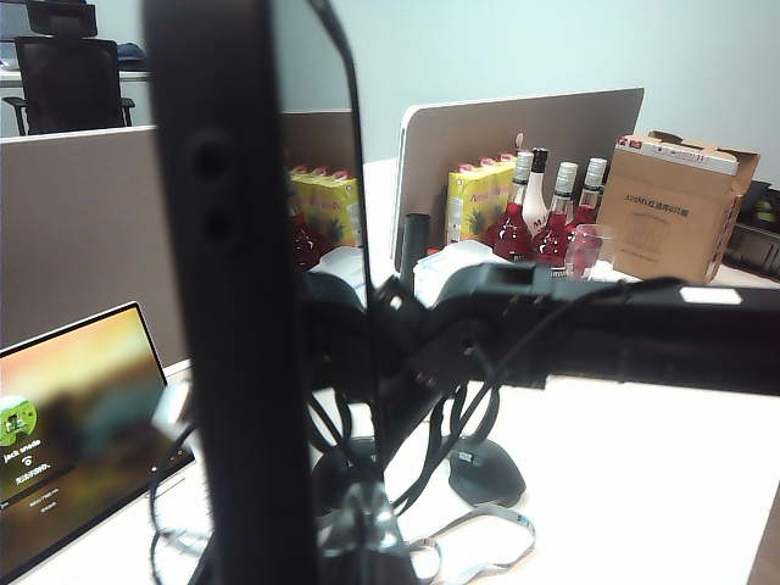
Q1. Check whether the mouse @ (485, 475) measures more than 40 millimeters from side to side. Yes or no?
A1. yes

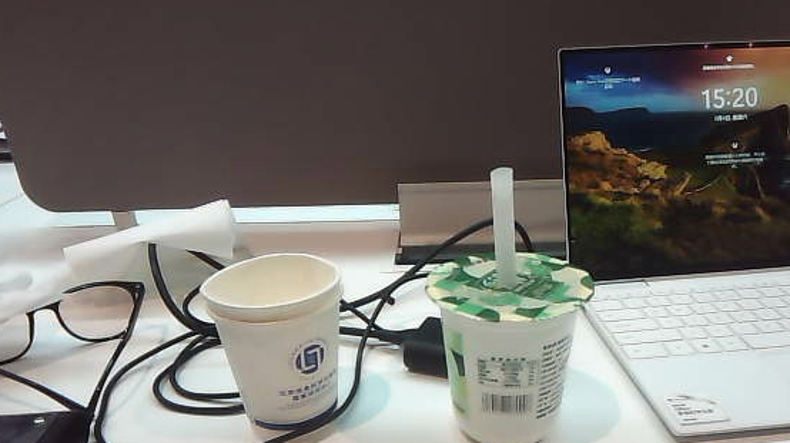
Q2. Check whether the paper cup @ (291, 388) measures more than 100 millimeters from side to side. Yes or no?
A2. no

